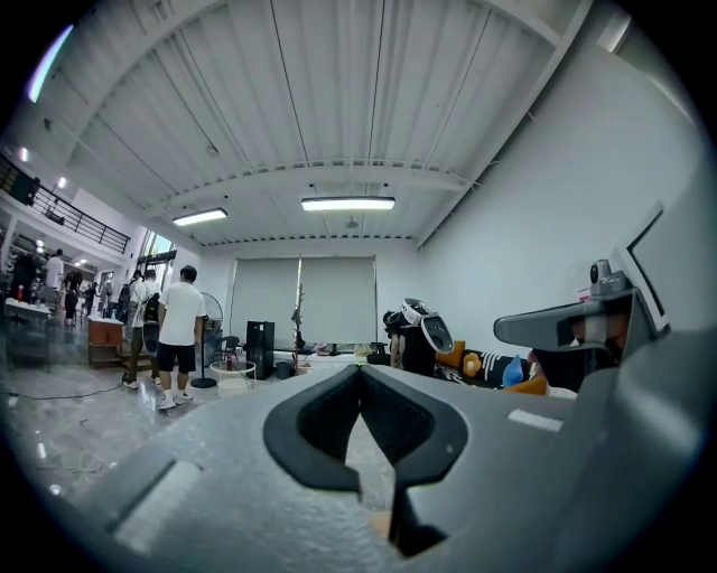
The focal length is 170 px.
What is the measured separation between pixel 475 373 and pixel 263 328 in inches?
129.23

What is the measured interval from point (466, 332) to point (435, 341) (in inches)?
35.03

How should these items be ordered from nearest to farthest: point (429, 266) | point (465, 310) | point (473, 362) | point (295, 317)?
point (473, 362), point (465, 310), point (295, 317), point (429, 266)

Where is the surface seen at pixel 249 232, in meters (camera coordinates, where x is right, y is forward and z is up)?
(-2.357, 3.263, 1.174)

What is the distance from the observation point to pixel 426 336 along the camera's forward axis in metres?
1.60

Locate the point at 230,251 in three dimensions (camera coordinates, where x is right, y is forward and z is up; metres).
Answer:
(-3.251, 3.719, 0.885)

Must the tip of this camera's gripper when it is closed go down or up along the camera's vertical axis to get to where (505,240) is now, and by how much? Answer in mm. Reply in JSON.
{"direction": "up", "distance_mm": 526}

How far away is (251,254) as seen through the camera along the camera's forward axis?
146.94 inches

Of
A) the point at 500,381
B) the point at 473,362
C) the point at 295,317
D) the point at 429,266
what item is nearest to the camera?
the point at 500,381

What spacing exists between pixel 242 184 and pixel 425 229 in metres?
3.23

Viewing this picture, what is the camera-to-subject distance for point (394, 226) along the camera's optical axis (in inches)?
129.50

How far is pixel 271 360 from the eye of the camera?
2.96 meters

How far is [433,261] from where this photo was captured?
10.348 feet

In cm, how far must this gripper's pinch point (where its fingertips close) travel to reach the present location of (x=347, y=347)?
365.7

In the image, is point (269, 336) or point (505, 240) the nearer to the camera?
point (505, 240)

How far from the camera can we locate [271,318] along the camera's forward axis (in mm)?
3602

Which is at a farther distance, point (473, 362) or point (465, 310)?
point (465, 310)

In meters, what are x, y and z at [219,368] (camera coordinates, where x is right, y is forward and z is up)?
(-1.733, 1.653, -1.053)

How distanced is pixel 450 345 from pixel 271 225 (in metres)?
3.56

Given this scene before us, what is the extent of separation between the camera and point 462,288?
86.58 inches

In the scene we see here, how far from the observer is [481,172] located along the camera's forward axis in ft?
4.69

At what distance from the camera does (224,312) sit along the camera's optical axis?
11.147 feet

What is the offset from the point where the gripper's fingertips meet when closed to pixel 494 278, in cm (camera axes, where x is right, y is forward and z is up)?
(151.7, 145.6, 13.5)

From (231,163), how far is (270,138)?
665 millimetres

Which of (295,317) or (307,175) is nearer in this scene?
(307,175)

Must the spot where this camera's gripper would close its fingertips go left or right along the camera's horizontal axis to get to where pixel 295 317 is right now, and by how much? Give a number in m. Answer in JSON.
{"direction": "left", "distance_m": 0.999}

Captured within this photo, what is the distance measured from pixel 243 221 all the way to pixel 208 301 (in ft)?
5.43
